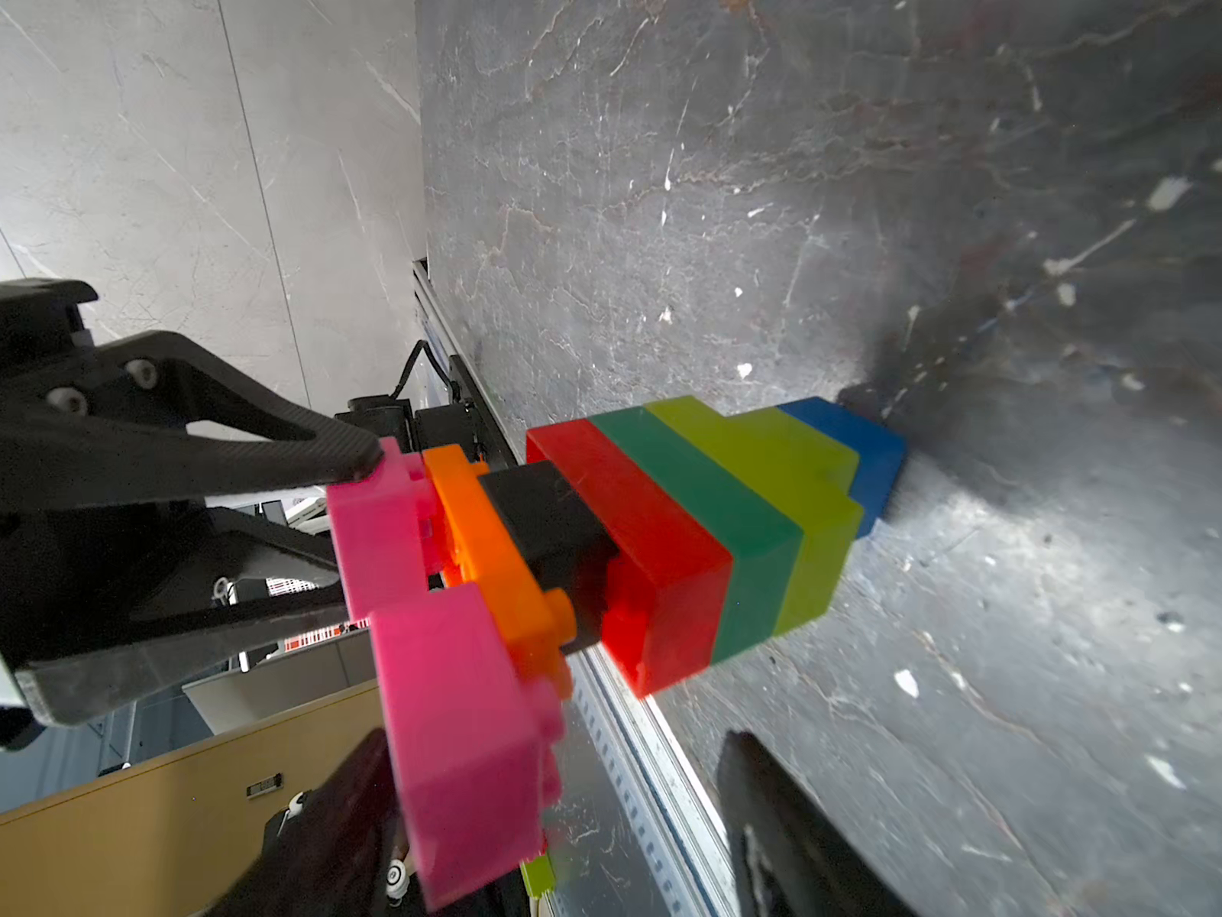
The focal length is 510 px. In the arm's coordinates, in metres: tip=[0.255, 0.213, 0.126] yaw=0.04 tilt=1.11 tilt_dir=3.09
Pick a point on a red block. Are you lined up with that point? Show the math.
Red block: at (686, 539)
Spot straight below the gripper: (956, 578)
Error right in the image ≈ -0.019 m
Error up in the image ≈ 0.023 m
Image right, in the arm's axes = (cos(yaw), sin(yaw)) = (cos(0.04), sin(0.04)) = (0.999, 0.040)
Image up, in the arm's axes = (-sin(yaw), cos(yaw)) = (-0.040, 0.999)
Move = error right × image right + error up × image up = -0.019 × (0.999, 0.040) + 0.023 × (-0.040, 0.999) = (-0.020, 0.022) m
New position = tip + move = (0.255, 0.213) + (-0.020, 0.022) = (0.235, 0.235) m
Length of the move = √((-0.020)² + 0.022²) = 0.030 m
Lined up (within 0.02 m)? 0.030 ≥ 0.02, so no
